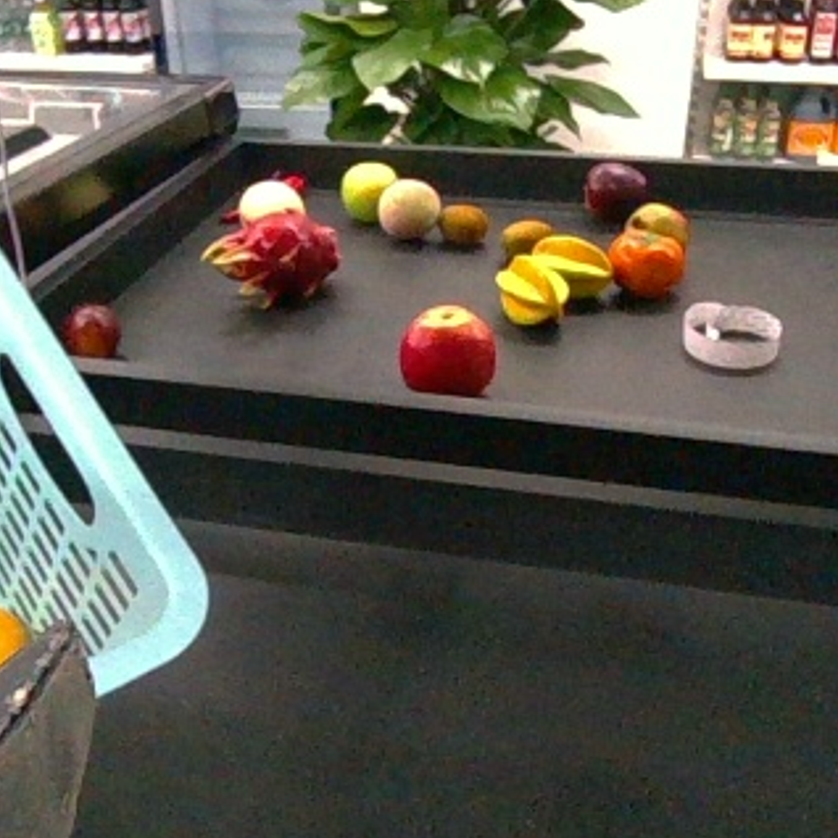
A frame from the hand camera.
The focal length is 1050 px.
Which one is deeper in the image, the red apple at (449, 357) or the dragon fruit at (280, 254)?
The farther one is the dragon fruit.
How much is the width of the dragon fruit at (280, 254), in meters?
Best guess: 0.104m.
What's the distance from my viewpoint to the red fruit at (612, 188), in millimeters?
Looks like 1447mm.
